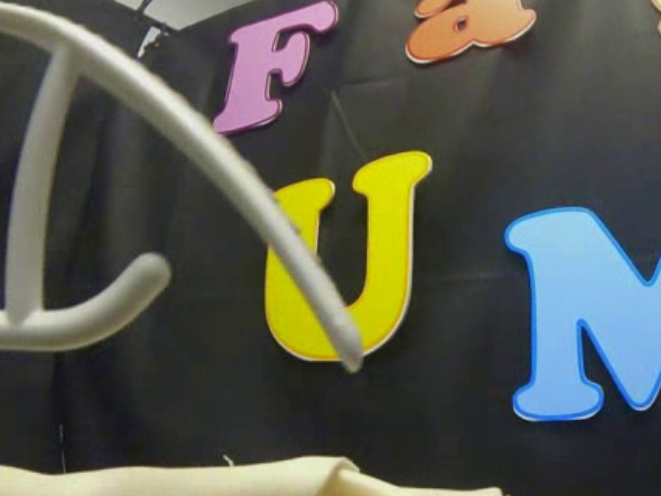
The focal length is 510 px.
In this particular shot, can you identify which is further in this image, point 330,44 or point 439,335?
point 330,44

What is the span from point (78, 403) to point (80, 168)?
573 mm

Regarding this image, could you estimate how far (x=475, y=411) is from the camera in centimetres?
52.7

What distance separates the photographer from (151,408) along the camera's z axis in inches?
29.89

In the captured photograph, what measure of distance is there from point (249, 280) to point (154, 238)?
0.876 feet

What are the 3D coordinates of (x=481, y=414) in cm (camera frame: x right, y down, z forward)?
(16.6, 21.9, 52.2)

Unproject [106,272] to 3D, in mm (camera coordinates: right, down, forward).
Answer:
(-461, 45, 932)

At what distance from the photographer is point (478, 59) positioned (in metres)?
0.685

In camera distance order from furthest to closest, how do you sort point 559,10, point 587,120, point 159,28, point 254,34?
point 159,28 > point 254,34 > point 559,10 > point 587,120

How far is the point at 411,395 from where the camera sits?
1.873ft

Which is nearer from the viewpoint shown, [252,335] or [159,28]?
[252,335]

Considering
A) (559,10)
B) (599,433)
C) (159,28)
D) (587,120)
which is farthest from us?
(159,28)

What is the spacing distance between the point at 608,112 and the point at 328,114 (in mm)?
432

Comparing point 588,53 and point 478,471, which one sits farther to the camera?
point 588,53

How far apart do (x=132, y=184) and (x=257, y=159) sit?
334mm

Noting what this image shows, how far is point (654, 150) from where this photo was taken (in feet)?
1.664

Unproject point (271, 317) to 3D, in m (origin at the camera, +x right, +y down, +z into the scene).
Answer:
(-0.088, 0.110, 0.706)

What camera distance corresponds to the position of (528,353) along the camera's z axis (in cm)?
51.7

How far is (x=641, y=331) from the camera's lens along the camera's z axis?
45.4 cm

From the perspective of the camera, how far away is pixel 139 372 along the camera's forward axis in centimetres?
80.0

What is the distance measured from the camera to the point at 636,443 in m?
0.422

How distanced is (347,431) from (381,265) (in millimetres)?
249

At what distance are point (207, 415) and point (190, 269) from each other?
0.881 ft
